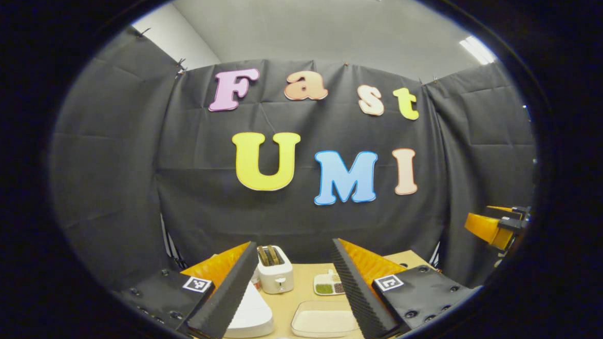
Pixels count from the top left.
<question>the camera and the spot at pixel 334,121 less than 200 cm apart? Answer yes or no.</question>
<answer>yes</answer>
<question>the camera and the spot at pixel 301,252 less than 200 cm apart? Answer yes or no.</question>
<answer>yes</answer>
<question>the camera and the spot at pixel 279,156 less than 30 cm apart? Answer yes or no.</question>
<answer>no</answer>
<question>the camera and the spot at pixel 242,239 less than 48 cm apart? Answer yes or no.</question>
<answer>no</answer>
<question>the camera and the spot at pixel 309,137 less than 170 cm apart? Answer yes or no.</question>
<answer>yes</answer>
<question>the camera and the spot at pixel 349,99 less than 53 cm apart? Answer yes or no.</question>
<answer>no</answer>
